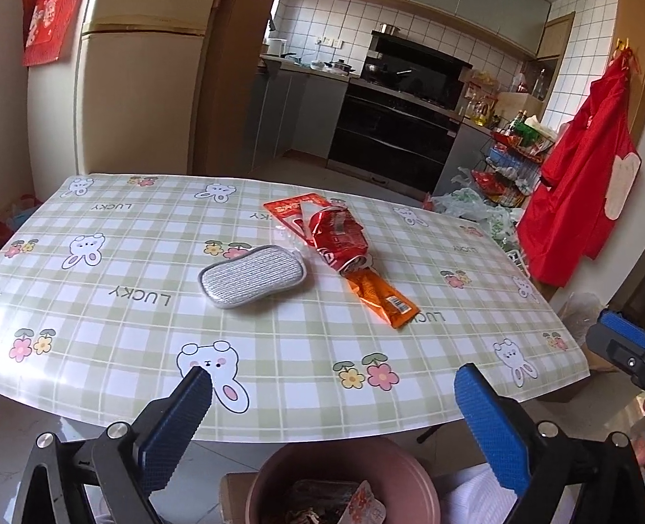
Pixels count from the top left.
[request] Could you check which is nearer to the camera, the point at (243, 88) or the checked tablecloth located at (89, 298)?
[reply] the checked tablecloth located at (89, 298)
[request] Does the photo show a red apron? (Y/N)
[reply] Y
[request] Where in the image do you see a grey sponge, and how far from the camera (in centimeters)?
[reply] (255, 276), 40.2 centimeters
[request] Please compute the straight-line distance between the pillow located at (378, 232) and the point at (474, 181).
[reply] pillow not found
